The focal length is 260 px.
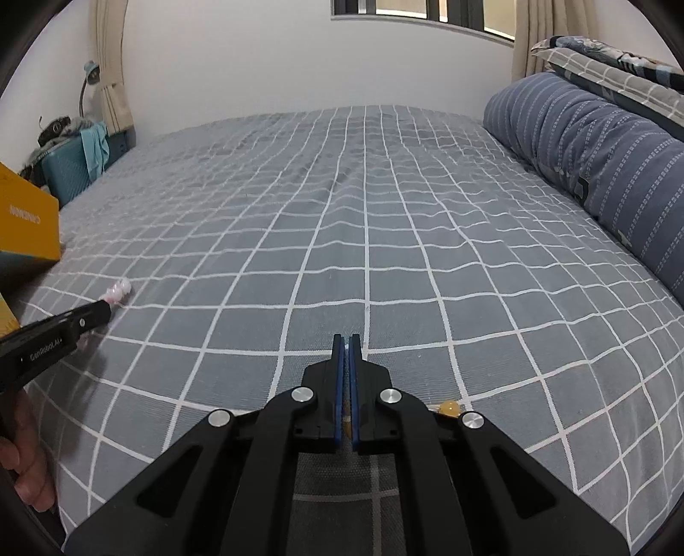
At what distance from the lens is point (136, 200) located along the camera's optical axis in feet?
1.308

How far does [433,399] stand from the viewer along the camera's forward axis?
0.372 feet

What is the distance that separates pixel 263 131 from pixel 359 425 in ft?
2.711

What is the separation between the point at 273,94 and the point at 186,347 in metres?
0.985

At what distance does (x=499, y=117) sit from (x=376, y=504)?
2.798 feet

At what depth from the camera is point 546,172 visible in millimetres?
453

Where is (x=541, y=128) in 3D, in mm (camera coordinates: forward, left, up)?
(403, -436, 341)

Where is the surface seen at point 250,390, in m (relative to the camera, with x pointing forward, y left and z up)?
(0.117, 0.050, -0.056)

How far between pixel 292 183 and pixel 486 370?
1.167 ft

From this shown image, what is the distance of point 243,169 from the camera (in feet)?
1.498

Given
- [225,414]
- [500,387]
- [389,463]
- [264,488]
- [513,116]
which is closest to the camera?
[264,488]

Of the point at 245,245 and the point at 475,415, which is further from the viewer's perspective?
the point at 245,245

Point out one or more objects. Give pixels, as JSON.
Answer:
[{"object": "pink beads", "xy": [119, 291]}, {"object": "amber bead", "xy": [449, 409]}]

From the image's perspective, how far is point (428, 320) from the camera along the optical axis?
0.156 metres

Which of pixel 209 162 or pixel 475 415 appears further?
pixel 209 162

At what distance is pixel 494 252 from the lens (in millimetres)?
219

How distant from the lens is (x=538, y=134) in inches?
16.60

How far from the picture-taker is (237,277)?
0.192m
